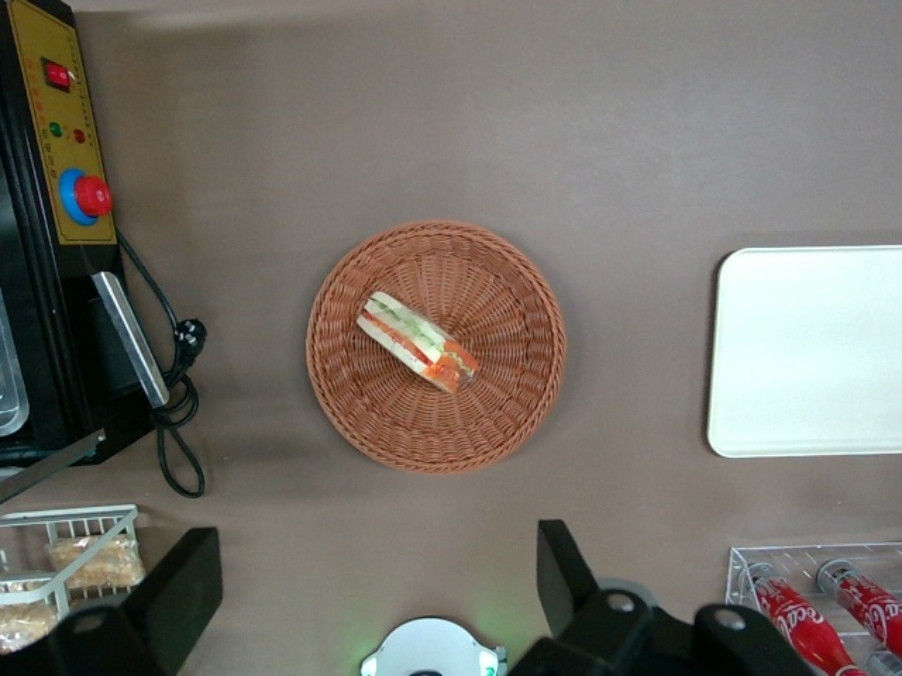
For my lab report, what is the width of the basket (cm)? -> 29.4cm
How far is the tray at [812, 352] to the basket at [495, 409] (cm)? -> 40.2cm
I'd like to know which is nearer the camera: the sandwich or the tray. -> the sandwich
